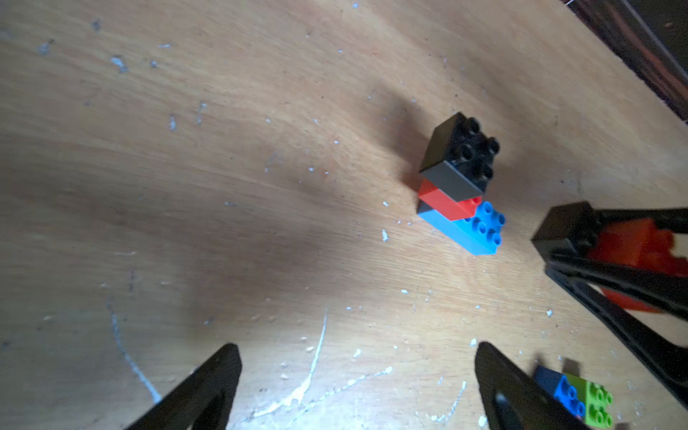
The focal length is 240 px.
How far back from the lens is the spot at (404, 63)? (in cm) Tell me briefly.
Somewhere near 19.8 cm.
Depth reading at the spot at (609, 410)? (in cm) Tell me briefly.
Roughly 25.7 cm.
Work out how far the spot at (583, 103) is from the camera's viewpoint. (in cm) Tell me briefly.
Somewhere near 32.6 cm.
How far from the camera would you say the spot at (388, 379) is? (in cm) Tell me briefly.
Approximately 15.6 cm.
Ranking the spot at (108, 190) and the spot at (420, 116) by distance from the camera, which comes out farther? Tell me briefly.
The spot at (420, 116), by depth.
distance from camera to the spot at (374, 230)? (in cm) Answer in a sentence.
It's roughly 16.6 cm from the lens.
